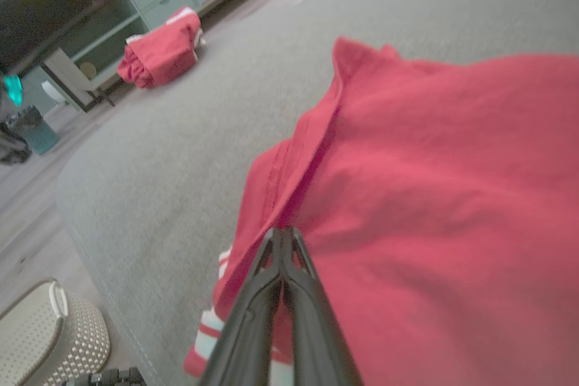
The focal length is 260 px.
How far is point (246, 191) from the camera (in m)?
0.123
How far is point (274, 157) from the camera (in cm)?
12.3
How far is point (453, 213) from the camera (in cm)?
8.3
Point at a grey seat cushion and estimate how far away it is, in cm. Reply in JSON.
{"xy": [154, 177], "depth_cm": 24.9}
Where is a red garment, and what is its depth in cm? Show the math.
Location: (161, 58)
Opposite edges: (124, 79), (199, 29)
Apparent size = √((199 - 124)² + (79 - 29)²) = 90 px
Physical size ≈ 13.2 cm
Depth = focal length × physical size / apparent size = 260 × 13.2 / 90 = 38.1 cm
